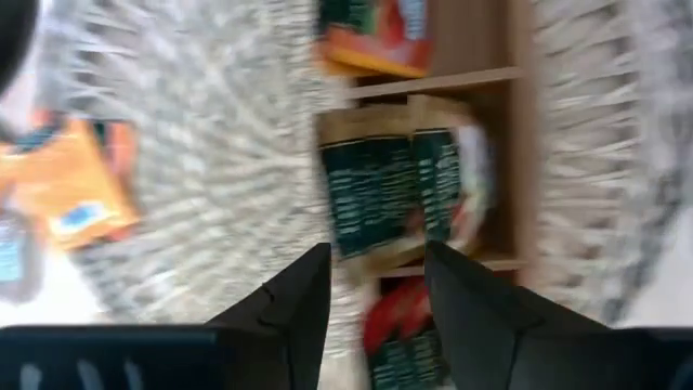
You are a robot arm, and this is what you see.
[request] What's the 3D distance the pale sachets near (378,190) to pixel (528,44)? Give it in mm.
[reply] 115 mm
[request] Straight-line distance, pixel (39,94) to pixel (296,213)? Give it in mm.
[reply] 192 mm
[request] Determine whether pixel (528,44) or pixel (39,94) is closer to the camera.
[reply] pixel (528,44)
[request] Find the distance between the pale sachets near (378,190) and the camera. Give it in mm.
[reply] 136 mm
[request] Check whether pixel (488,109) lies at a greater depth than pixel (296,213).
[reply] no
